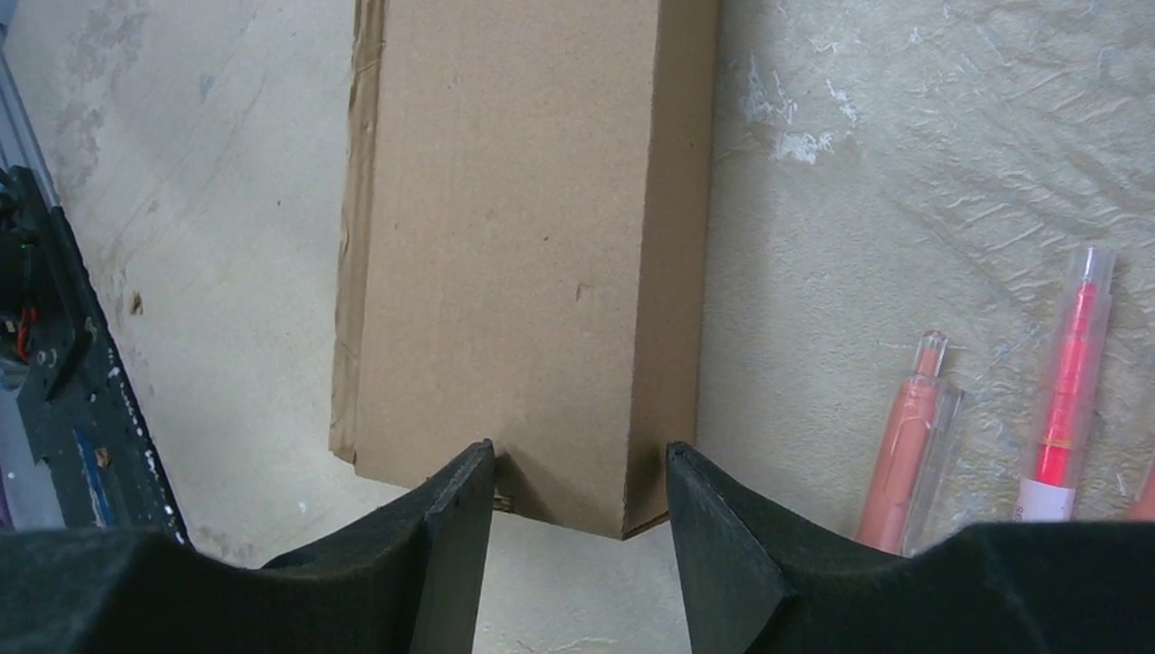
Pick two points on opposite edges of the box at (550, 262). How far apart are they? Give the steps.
True size ≈ 11.4 cm
Edge pixels: (341, 250), (702, 271)
Apparent size = √((702 − 341)² + (271 − 250)²) = 362 px
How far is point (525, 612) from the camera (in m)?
0.21
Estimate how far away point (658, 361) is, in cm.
14.9
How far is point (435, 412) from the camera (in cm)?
16.4
